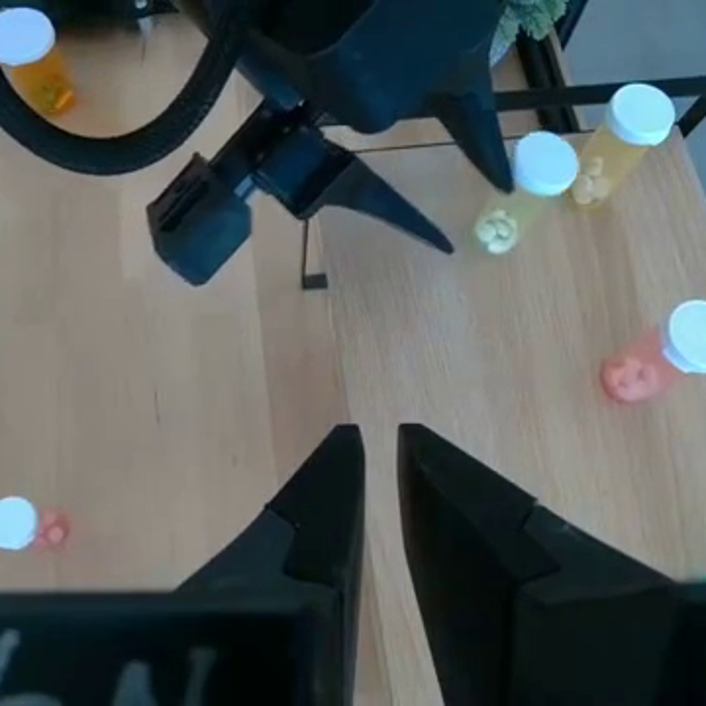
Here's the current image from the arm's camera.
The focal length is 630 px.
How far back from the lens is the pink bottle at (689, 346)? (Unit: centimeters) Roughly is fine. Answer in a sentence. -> The pink bottle at (689, 346) is at a depth of 23 centimeters.
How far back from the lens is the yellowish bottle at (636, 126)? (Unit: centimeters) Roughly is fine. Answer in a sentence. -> The yellowish bottle at (636, 126) is at a depth of 26 centimeters.
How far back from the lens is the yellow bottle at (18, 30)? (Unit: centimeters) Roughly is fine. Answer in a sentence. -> The yellow bottle at (18, 30) is at a depth of 44 centimeters.
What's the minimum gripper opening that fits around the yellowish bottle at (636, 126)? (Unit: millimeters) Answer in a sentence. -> The width of the yellowish bottle at (636, 126) is 24 millimeters.
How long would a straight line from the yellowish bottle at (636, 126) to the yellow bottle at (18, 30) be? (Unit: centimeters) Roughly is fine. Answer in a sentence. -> Going straight from the yellowish bottle at (636, 126) to the yellow bottle at (18, 30) covers 41 centimeters.
